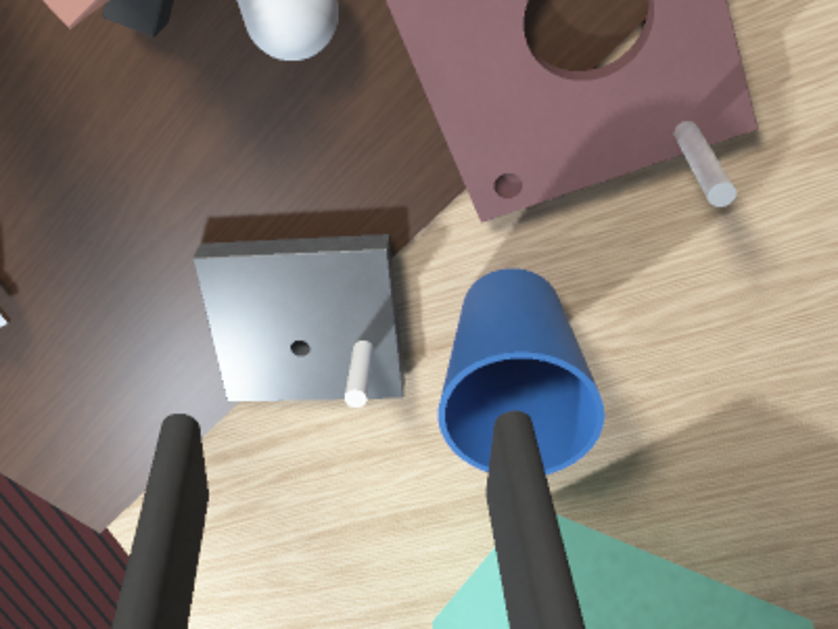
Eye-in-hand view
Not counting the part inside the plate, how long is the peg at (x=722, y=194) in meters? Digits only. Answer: 0.06
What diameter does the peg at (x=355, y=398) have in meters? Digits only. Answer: 0.01
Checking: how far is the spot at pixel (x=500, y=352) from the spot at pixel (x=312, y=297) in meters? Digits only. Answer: 0.11
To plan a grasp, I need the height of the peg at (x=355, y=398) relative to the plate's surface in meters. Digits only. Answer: 0.04
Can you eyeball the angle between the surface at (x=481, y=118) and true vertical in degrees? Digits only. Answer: 90
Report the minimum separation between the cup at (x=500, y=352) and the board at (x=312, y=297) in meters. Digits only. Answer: 0.03
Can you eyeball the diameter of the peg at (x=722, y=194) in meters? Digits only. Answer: 0.01
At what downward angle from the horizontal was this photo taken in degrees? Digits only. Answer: 55
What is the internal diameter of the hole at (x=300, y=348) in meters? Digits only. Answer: 0.01
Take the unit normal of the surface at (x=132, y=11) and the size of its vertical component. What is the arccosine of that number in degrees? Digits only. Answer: 0
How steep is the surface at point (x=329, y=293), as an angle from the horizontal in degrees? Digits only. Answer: 0
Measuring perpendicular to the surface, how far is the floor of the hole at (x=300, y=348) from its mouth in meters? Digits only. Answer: 0.01
